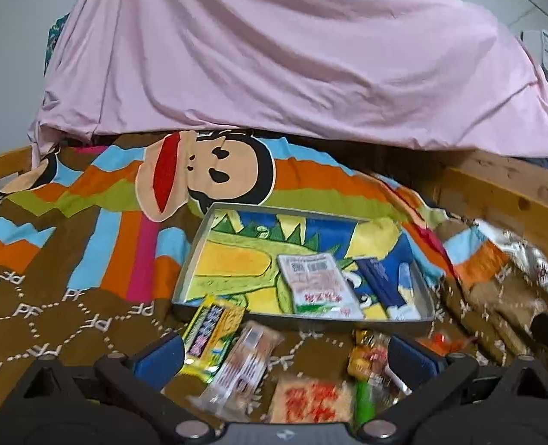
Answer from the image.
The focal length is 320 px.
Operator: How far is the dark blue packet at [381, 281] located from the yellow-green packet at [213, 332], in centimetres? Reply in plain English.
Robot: Roughly 27.7cm in a straight line.
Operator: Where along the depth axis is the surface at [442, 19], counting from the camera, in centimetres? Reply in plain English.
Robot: It's roughly 62.9cm from the lens.
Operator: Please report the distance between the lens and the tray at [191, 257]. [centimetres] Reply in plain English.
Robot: Depth: 47.0cm.
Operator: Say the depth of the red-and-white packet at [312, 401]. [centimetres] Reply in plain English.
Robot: I'd estimate 25.1cm.
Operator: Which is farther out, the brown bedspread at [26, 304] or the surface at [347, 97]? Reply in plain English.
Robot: The surface at [347, 97] is more distant.
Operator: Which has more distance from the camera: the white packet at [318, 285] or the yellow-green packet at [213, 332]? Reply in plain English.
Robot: The white packet sits farther back.
